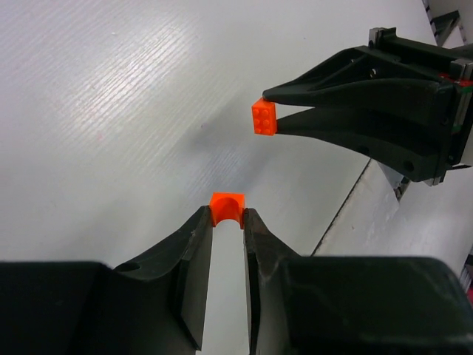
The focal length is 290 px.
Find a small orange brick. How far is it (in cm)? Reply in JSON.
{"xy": [263, 110], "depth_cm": 21.6}
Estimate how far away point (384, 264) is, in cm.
3.4
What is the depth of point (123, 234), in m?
0.29
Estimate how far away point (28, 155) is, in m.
0.24
